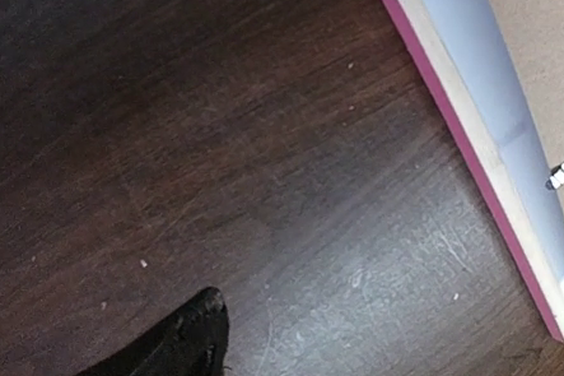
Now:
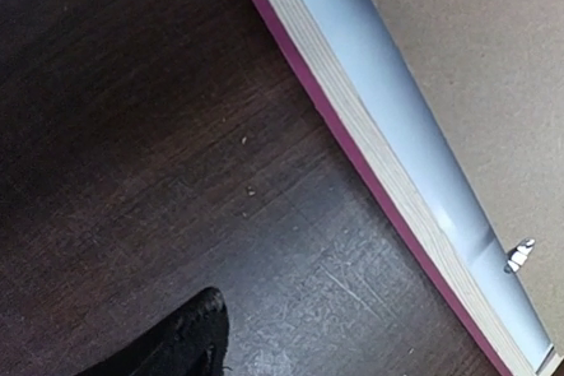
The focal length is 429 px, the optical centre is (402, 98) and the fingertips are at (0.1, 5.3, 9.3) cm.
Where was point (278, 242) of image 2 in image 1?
[368, 150]
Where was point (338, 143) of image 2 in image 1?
[422, 77]
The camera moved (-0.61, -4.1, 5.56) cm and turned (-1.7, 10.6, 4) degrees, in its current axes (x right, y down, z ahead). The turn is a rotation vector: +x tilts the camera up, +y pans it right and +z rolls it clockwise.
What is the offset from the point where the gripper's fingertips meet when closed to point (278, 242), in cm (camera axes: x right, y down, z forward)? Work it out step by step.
In image 1: (368, 150)
Lens distortion: too large to triangulate
Estimated depth ~ 18.7 cm
Right of the camera ~ -5.8 cm
Down from the camera ~ 6.7 cm
Offset = (right, down, depth) - fingertips = (-5.8, 6.7, 18.7) - (0.1, 5.3, 9.3) = (-5.9, 1.4, 9.4) cm
Is that point where the fingertips would close? no
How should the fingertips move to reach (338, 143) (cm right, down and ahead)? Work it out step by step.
In image 1: (422, 77)
Lens distortion: small
With the camera's turn undone = (422, 77) rotated by (1.7, -10.6, -4) degrees = (340, 65)
Parallax in y = 65 - 143 = -78 px
Pixels from centre = 65 - 98 = -33 px
Depth = (focal length * move down - pixels from centre * move ahead) / parallax = (429 * (-4.1) - (-33) * 5.56) / (-78) = (-1758.9 - (-183.48)) / (-78) = -1575.42 / (-78) = 20.2 cm
Right of the camera = (x - centre x) * depth / focal length = (338 - 402) * 20.2 / 429 = -3.0 cm
Down from the camera = (y - centre y) * depth / focal length = (143 - 98) * 20.2 / 429 = 2.1 cm
Offset = (right, down, depth) - fingertips = (-3.0, 2.1, 20.2) - (0.1, 5.3, 9.3) = (-3.1, -3.2, 10.9) cm
Is that point where the fingertips would close? no
